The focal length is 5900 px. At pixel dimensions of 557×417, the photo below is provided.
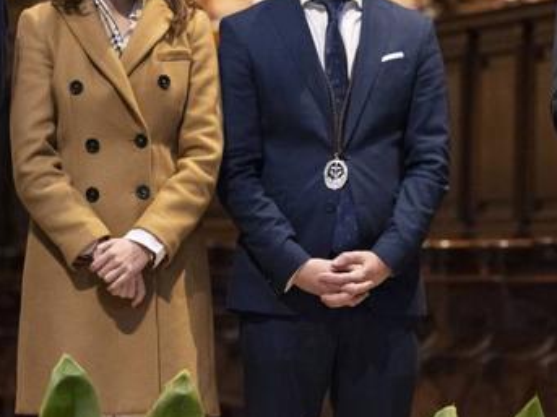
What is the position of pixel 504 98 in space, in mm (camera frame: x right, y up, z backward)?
(791, 387, -20689)

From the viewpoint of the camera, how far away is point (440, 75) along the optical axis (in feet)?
35.7

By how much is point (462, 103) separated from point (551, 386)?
425 cm

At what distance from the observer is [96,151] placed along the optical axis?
1078cm

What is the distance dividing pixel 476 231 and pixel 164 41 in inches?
395

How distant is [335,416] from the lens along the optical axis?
410 inches

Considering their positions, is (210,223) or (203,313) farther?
(210,223)

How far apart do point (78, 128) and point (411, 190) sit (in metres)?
0.66

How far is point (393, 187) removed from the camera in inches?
417

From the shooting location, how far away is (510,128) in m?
20.6

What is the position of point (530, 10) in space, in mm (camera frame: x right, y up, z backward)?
(854, 673, -20029)

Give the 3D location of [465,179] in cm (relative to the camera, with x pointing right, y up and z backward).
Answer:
(68, 11, -2144)

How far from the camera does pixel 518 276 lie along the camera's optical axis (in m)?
19.4

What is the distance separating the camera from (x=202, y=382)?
10.8 metres

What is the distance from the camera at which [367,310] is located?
10.4 meters

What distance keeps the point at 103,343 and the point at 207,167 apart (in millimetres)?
381

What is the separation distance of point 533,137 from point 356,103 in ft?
31.9

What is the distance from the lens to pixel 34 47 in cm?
1082

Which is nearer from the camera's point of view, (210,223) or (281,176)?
(281,176)

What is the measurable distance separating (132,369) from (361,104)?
0.63m
